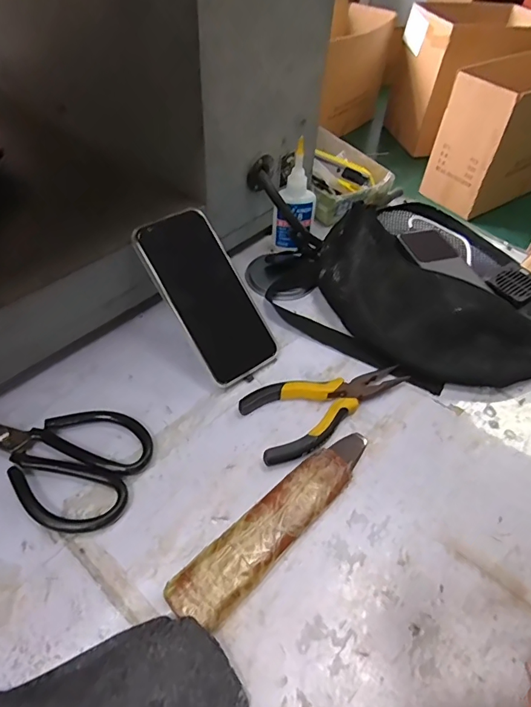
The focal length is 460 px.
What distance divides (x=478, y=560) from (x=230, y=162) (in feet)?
1.350

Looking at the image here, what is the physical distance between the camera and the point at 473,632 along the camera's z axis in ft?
0.985

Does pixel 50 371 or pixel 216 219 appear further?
pixel 216 219

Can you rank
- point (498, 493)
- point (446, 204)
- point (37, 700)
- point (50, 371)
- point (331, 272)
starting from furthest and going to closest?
1. point (446, 204)
2. point (331, 272)
3. point (50, 371)
4. point (498, 493)
5. point (37, 700)

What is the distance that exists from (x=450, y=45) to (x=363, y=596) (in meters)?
2.538

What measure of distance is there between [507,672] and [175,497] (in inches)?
9.79

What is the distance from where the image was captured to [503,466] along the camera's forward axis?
384mm

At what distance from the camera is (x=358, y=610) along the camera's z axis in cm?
30.6

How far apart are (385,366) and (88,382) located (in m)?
0.282

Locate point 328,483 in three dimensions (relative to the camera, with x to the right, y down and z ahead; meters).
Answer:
(0.048, 0.100, 0.350)

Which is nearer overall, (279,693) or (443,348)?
(279,693)

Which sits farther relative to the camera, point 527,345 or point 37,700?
point 527,345

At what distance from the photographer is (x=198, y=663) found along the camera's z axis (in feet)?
0.903

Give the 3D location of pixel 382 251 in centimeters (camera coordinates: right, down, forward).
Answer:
(11.7, -10.2, 45.4)

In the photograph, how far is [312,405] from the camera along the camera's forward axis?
41.5 centimetres

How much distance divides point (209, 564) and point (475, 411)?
26.7 cm

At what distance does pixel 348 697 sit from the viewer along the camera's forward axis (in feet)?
0.901

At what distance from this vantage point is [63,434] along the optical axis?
377mm

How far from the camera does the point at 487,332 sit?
1.469 feet

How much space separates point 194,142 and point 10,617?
0.403 metres

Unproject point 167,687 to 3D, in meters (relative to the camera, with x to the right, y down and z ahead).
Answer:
(-0.057, 0.195, 0.265)

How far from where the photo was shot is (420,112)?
7.808ft

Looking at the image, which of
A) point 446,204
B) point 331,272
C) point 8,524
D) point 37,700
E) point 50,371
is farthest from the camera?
point 446,204
